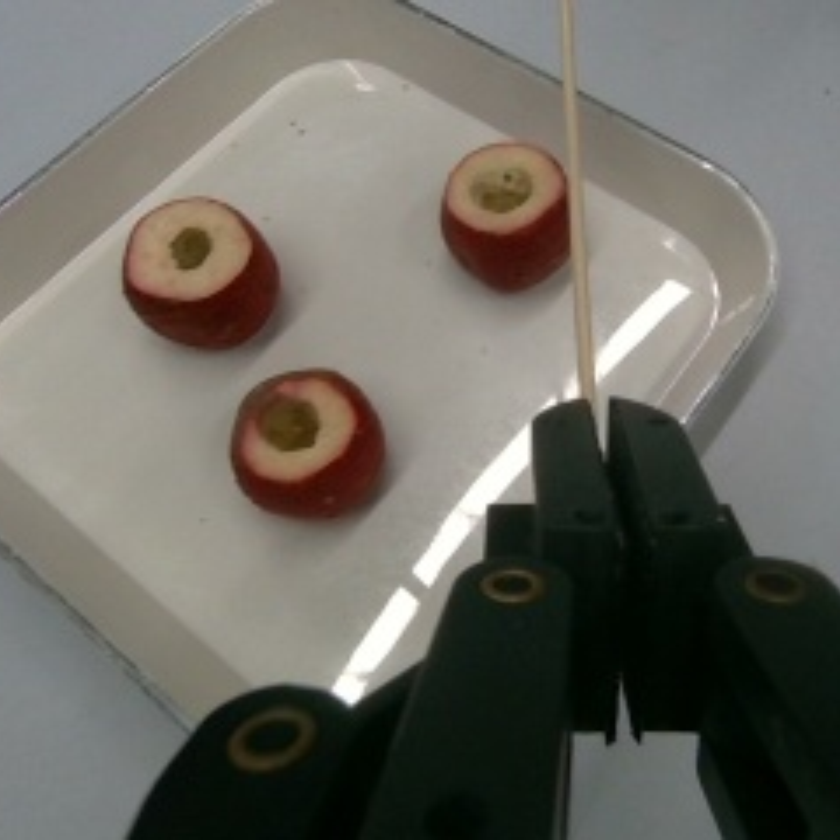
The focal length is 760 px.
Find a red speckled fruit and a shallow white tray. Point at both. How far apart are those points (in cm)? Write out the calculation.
Red speckled fruit: at (197, 271), depth ≈ 15.5 cm
Shallow white tray: at (61, 418), depth ≈ 16.5 cm
Gap in the image plane ≈ 4.6 cm
Depth gap = 16.5 - 15.5 = 1.0 cm
Straight-line distance = sqrt(gap in the image plane^2 + depth gap^2) = sqrt(4.6^2 + 1.0^2) = 4.7 cm
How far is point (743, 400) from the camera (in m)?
0.165
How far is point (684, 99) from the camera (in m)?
0.200
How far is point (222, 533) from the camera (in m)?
0.154
